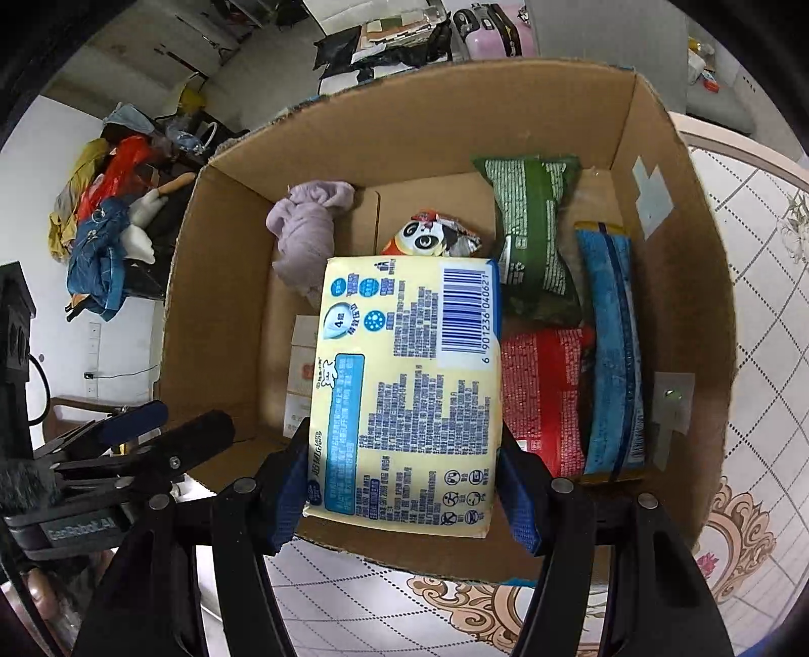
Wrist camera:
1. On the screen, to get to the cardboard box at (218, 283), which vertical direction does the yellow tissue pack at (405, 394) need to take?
up
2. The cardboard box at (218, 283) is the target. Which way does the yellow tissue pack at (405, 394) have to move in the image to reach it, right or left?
left
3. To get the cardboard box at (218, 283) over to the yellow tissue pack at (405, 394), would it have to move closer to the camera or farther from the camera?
closer
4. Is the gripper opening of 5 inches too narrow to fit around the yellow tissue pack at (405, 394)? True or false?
False
